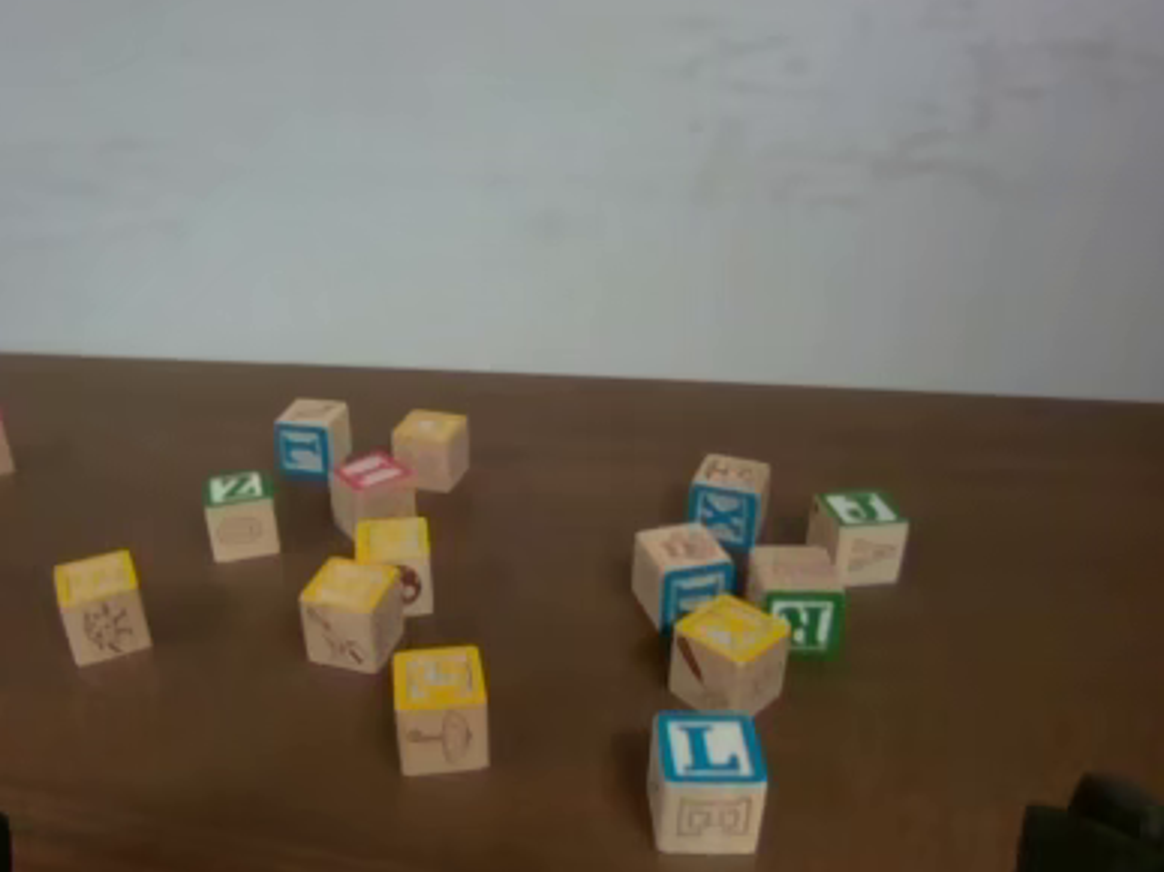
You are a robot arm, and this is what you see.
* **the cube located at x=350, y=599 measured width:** 4 centimetres
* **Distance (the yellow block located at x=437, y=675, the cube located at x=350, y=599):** 6 centimetres
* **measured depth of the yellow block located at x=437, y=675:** 34 centimetres
